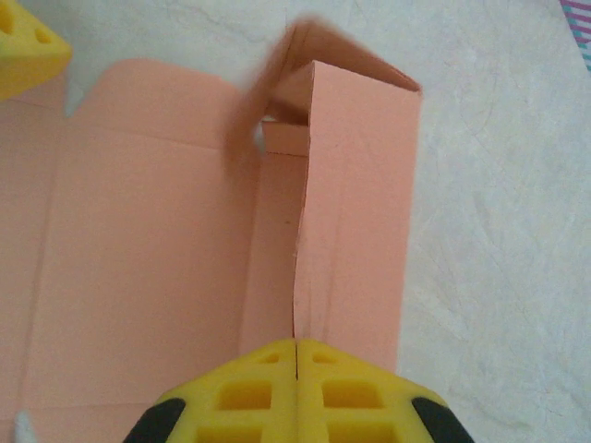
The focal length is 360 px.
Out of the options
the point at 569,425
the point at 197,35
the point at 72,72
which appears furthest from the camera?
the point at 569,425

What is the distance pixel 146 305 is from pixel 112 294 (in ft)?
0.058

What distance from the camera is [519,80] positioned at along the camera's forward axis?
296mm

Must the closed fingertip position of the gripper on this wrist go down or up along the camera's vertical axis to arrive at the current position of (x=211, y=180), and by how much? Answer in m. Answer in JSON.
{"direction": "up", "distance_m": 0.059}

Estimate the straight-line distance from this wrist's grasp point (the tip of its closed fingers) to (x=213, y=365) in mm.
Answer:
126

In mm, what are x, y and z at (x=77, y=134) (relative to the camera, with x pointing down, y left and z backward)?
(-44, 107, -180)

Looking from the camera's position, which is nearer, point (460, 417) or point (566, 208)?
point (460, 417)

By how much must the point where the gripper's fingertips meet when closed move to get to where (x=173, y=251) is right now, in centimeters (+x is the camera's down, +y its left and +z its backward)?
(-2.0, 6.5, -10.2)

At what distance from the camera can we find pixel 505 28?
0.957ft

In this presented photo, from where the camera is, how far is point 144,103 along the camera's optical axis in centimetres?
19.2

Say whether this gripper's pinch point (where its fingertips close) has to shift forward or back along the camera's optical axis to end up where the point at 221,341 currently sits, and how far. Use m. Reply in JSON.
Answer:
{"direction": "forward", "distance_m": 0.111}

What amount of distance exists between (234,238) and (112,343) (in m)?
0.082

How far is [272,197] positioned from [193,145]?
0.174 ft

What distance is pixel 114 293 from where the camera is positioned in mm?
184

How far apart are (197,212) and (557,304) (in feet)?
1.013

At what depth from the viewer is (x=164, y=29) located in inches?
7.73

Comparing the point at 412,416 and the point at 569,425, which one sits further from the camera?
the point at 569,425

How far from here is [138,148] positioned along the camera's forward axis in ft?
0.624

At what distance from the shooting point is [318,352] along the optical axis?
0.271 feet

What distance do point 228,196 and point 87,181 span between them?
72 mm

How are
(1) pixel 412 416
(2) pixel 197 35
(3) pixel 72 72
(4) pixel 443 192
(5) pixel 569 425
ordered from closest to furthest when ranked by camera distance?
(1) pixel 412 416, (3) pixel 72 72, (2) pixel 197 35, (4) pixel 443 192, (5) pixel 569 425

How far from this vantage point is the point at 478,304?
275 millimetres

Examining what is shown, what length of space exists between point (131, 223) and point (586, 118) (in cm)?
39.1

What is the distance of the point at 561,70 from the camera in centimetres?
31.6

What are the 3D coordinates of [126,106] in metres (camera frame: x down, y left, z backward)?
(-0.061, 0.086, -0.188)

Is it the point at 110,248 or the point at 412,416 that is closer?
the point at 412,416

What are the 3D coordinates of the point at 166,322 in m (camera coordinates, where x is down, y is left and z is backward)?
(0.053, 0.067, -0.193)
